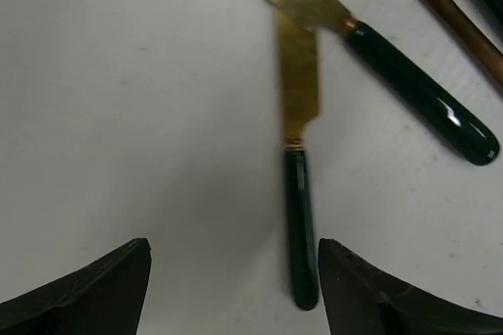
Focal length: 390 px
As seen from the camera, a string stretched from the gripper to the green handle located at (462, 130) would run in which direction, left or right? right
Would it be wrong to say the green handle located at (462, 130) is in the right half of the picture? no
